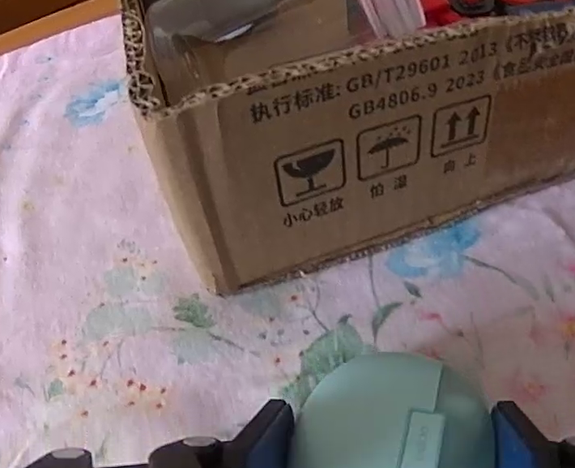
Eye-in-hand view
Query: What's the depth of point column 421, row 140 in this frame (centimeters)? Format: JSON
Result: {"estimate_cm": 17.4}
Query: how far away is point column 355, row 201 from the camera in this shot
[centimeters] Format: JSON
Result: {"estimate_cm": 18.3}
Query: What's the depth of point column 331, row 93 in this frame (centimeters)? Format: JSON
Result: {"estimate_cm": 15.1}
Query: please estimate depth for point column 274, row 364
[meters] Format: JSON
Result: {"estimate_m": 0.178}
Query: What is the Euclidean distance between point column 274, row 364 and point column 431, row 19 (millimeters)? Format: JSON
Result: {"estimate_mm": 147}
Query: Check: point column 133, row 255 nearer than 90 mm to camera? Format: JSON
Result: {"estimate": false}
